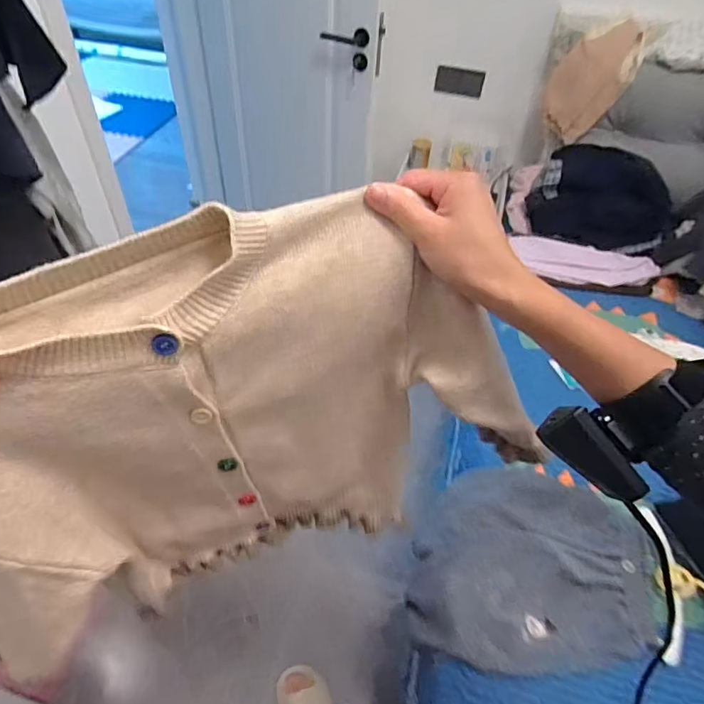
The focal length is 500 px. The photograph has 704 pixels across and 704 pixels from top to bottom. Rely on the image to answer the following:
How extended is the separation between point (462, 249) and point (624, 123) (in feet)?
5.18

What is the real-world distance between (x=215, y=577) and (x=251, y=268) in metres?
1.21

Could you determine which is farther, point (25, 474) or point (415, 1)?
point (415, 1)

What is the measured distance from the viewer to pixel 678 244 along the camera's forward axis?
56.20 inches

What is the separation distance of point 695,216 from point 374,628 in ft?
4.79

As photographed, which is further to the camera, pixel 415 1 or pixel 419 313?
pixel 415 1

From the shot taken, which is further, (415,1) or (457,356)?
(415,1)

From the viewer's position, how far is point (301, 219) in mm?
334

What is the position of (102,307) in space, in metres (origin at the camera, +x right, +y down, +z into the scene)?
(-0.151, -0.026, 0.298)

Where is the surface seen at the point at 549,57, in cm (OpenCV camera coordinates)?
(58.2, -87.2, 158.0)

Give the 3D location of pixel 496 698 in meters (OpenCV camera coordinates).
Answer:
(0.226, 0.545, 0.780)

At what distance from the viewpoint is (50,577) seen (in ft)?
1.05

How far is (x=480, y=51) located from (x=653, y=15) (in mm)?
489

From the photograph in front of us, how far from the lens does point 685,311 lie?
137.4 cm

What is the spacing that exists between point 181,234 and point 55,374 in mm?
110

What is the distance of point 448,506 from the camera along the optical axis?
1.04m

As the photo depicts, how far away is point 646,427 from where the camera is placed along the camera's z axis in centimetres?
32.1

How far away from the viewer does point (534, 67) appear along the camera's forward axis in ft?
5.35

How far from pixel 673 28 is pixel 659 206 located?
449mm

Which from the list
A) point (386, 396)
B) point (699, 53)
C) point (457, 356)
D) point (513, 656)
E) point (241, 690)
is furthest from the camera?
point (699, 53)

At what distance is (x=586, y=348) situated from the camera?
32.6 centimetres

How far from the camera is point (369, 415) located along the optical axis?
0.46m

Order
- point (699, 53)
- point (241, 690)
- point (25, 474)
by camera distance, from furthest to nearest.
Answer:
point (699, 53)
point (241, 690)
point (25, 474)
